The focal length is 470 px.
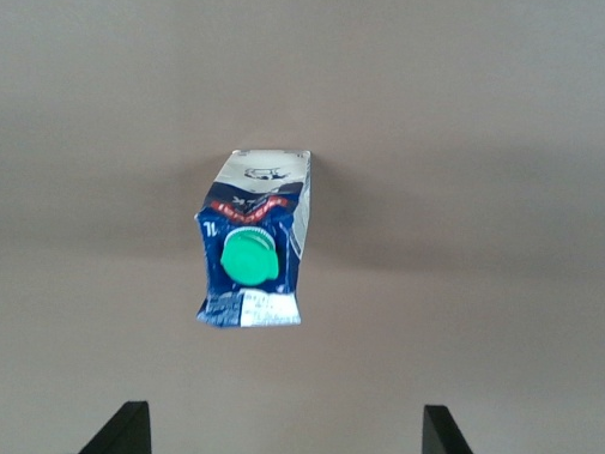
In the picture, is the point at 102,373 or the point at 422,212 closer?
the point at 422,212

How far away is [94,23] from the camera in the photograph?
414 mm

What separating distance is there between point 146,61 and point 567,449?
2.219 ft

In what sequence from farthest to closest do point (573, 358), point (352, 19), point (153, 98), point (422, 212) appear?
point (573, 358), point (422, 212), point (153, 98), point (352, 19)

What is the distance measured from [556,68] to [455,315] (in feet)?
0.88

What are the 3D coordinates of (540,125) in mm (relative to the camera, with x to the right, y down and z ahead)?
(226, -97, 433)

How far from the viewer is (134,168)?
0.46 m

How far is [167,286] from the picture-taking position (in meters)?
0.51

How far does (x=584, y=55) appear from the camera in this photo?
1.343ft

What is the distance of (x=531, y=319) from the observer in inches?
20.07

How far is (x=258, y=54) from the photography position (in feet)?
1.37

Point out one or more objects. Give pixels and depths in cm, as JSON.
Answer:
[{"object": "milk", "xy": [255, 256], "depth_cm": 27.4}]

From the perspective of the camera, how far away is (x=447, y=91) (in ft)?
1.39

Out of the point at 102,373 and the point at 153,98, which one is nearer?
the point at 153,98

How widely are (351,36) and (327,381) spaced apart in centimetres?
37.9

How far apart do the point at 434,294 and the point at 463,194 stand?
115mm

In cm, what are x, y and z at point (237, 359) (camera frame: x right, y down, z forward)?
(-7.6, 15.6, 54.0)

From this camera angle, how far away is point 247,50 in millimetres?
418
